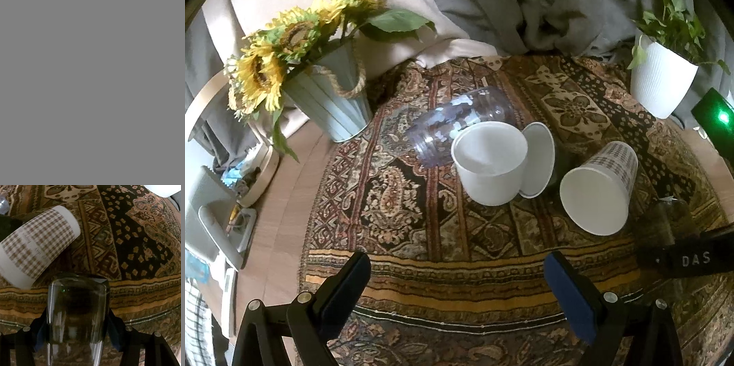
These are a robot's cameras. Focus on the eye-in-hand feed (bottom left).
closer to camera: the checked paper cup at (35, 244) or the surface at (93, 194)? The checked paper cup at (35, 244).
Please report the distance between the lens and the patterned cloth at (135, 246). Around 14.8 cm.
How far does the camera sit from the surface at (164, 254)? Around 15.1 cm.
Tell me how far into the scene the surface at (69, 195) sits, measured from the camera. Around 14.9 cm.
Find the depth of the surface at (72, 279). Around 8.8 cm.
How far back from the lens is the surface at (75, 231)? Around 11.1 cm.
